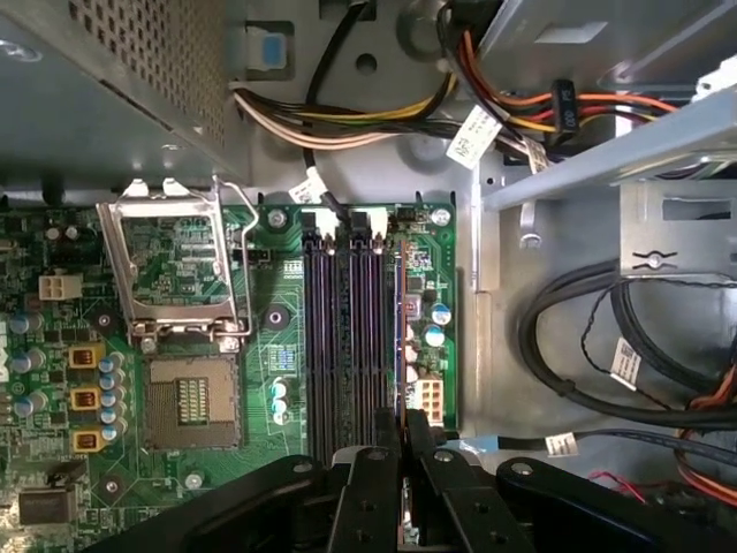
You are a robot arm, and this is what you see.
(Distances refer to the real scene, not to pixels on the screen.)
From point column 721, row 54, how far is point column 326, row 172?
around 0.156 m

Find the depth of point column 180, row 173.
around 0.165 m

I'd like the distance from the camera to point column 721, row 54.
around 0.162 m

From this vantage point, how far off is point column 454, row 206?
around 0.203 m

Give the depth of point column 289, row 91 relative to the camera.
around 0.204 m

